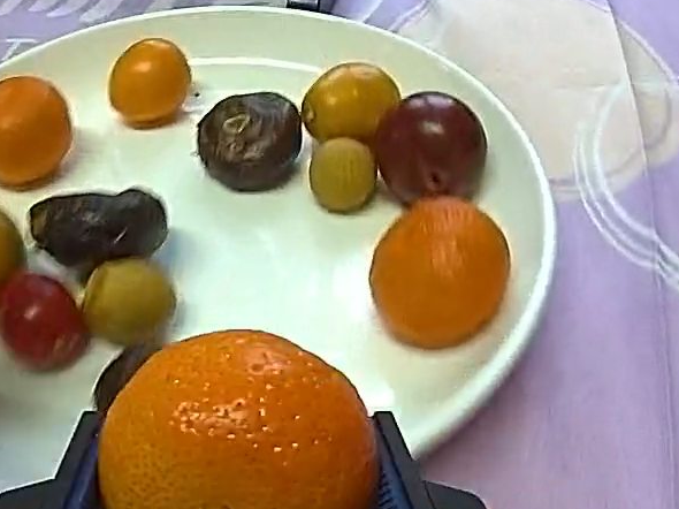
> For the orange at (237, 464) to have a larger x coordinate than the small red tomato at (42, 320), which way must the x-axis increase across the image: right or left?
right
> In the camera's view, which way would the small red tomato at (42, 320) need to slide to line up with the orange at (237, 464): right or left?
right
